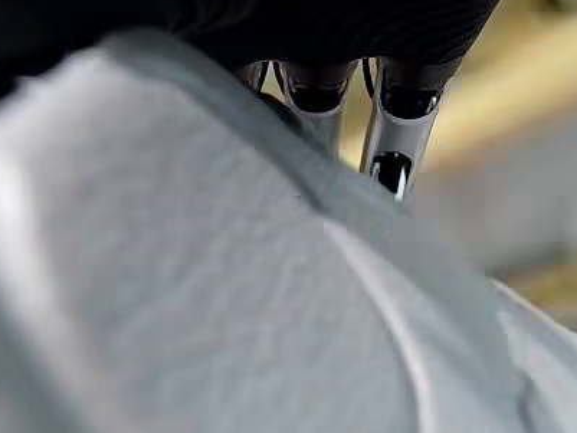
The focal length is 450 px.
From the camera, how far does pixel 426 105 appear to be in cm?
11.9

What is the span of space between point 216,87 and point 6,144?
31mm

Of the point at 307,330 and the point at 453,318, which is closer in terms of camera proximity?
the point at 307,330

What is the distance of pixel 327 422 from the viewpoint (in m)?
0.061

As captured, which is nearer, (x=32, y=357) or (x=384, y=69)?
(x=32, y=357)

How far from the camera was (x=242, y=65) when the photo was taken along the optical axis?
86 millimetres

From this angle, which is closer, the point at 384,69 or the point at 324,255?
the point at 324,255

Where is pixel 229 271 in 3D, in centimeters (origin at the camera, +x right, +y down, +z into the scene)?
(-0.8, 0.8, 6.4)

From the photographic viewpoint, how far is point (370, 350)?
7.2cm

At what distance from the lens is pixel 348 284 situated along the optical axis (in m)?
0.075

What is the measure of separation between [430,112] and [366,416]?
0.085 m

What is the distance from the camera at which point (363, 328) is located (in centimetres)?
7.3

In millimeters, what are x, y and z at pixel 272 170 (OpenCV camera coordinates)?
(-3, -7, 75)

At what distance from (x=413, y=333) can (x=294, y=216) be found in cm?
2.9

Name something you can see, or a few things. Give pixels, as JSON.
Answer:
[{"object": "grey slipper", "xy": [271, 393]}]

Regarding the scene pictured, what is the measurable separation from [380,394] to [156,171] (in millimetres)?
47

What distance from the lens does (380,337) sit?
0.075 meters

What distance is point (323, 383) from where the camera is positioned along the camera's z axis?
0.210 feet
